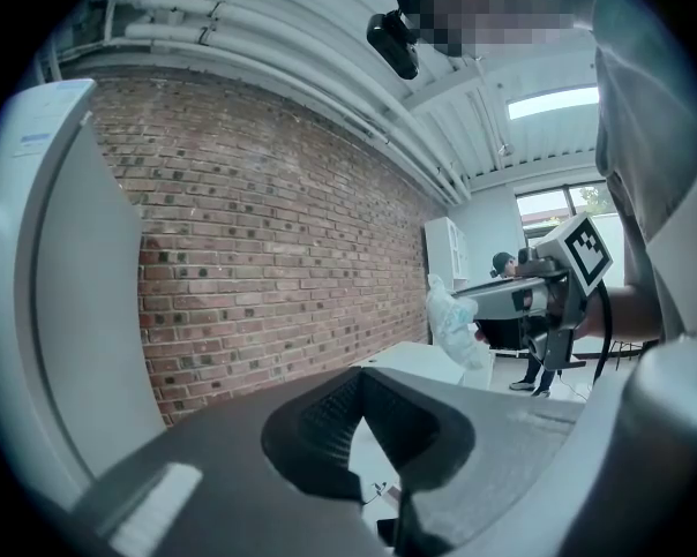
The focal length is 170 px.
* **the spot at x=516, y=330/the spot at x=309, y=121 farther from lens:** spot at x=309, y=121
* **the spot at x=327, y=284/the spot at x=473, y=219 farther from lens:** spot at x=473, y=219
* **nearer of the spot at x=466, y=209 and the spot at x=381, y=430:** spot at x=381, y=430
* **the spot at x=399, y=223 observed depth (m):** 1.545
* **true distance the spot at x=381, y=430 to the spot at x=327, y=284 (m):** 0.896
